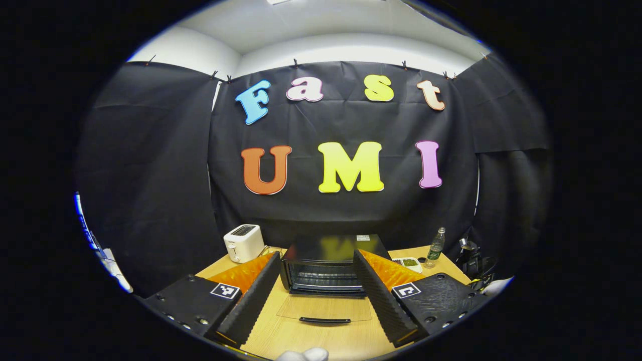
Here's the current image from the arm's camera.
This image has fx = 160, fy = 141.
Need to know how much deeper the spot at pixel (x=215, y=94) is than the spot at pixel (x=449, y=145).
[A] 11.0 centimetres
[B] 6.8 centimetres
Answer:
A
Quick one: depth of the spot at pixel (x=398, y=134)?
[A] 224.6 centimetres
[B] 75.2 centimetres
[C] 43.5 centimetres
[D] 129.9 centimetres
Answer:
B
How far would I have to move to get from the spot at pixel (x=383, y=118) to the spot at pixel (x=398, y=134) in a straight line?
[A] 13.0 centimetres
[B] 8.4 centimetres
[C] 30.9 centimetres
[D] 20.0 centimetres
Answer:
A
